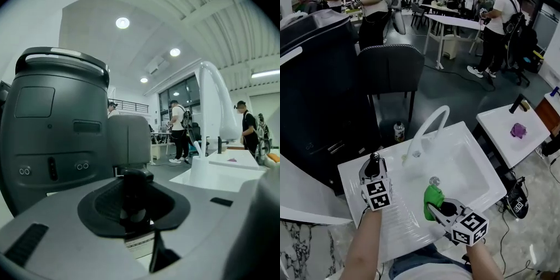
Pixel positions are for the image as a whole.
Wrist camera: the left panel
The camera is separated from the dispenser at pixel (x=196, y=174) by 0.23 m.
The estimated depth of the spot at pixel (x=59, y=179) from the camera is 0.21 m.
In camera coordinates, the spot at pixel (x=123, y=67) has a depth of 3.67 m.
